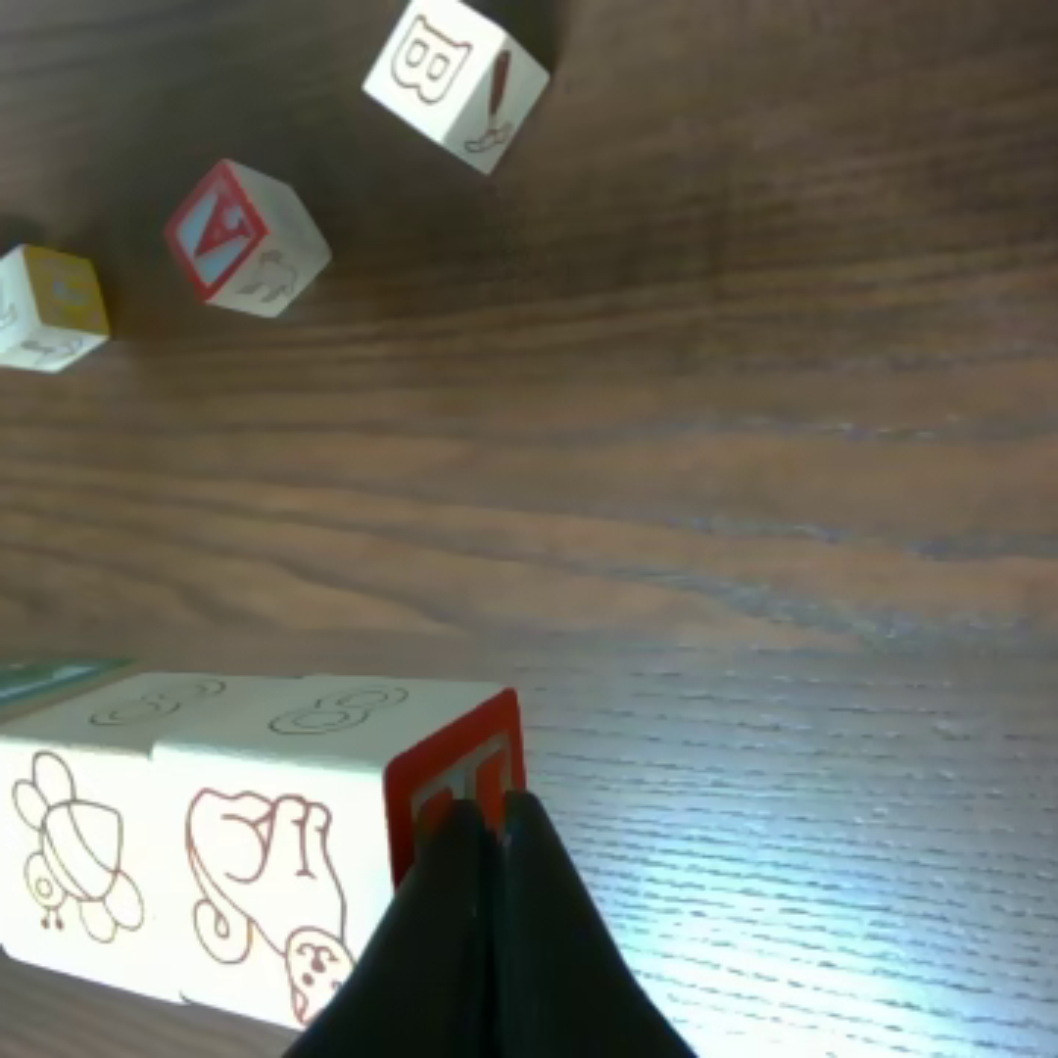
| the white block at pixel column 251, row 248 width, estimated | 4.0 centimetres. |
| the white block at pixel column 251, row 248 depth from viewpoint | 26.3 centimetres. |
